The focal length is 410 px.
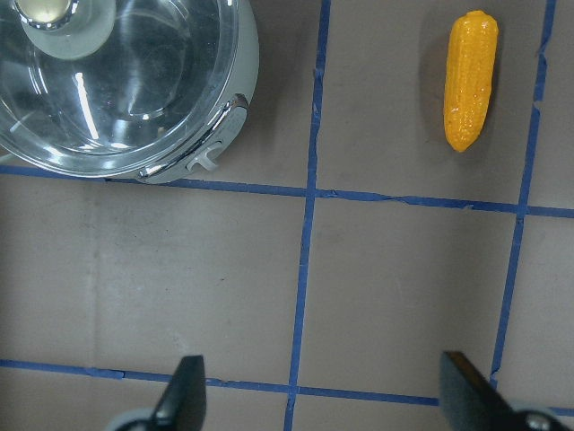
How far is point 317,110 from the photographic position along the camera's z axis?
0.45 m

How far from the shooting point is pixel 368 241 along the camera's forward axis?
1.550ft

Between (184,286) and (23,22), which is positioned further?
(184,286)

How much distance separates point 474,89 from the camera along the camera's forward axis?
1.358 feet

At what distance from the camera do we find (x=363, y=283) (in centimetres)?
47.9

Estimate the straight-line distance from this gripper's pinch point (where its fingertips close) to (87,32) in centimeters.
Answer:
26.5

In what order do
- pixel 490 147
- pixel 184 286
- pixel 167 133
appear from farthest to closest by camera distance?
1. pixel 184 286
2. pixel 490 147
3. pixel 167 133

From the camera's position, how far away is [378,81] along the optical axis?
448 mm

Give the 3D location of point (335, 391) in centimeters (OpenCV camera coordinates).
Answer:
(5.2, 21.6, 49.9)

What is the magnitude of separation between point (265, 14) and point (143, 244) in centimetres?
29.0

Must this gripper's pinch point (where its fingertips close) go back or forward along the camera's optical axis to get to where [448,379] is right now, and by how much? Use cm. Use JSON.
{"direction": "back", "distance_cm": 2.1}

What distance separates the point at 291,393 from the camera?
50.1cm

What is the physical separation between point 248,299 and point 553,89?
40.9cm

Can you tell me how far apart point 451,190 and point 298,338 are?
9.62 inches

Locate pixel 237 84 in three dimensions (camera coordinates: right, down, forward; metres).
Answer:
(-0.048, -0.110, 0.357)

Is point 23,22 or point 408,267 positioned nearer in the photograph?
point 23,22

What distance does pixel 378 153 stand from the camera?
1.506 feet

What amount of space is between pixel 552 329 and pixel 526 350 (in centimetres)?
3.7

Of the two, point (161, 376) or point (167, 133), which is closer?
point (167, 133)

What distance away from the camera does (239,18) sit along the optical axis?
0.32 m

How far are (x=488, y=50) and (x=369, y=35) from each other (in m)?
0.12

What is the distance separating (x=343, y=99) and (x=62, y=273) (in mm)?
383

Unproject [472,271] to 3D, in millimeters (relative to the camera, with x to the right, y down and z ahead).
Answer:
(206, 67, 474)

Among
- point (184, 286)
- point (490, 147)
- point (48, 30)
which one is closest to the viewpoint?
point (48, 30)

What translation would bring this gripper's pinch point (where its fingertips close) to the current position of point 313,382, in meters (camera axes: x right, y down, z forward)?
(0.014, 0.143, 0.338)

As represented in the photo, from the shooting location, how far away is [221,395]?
503 millimetres

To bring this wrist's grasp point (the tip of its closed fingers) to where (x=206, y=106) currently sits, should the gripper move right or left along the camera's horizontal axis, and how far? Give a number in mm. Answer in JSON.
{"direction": "left", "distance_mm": 80}
